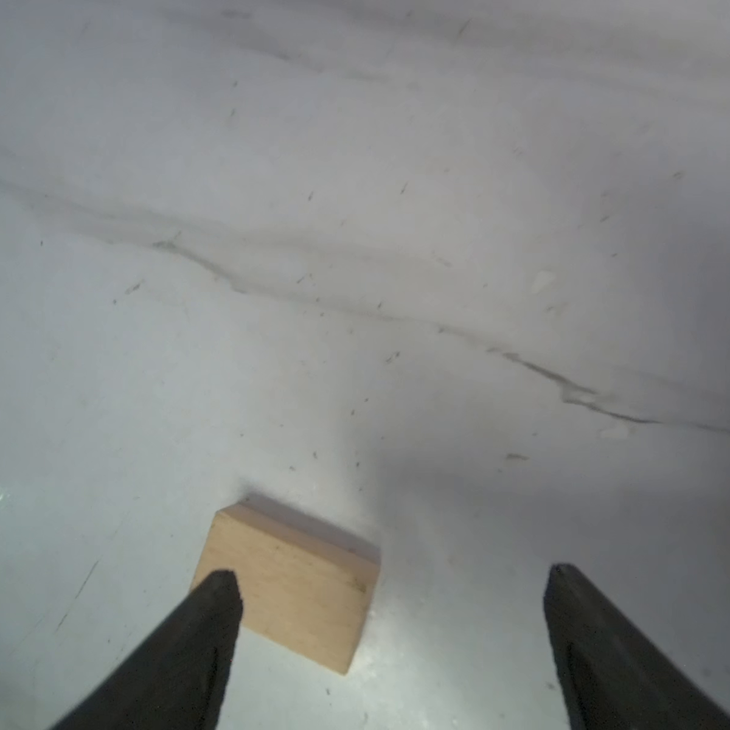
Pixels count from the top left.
Euclidean distance, fingertips → the pale wood block at <304, 581>?
54 millimetres.

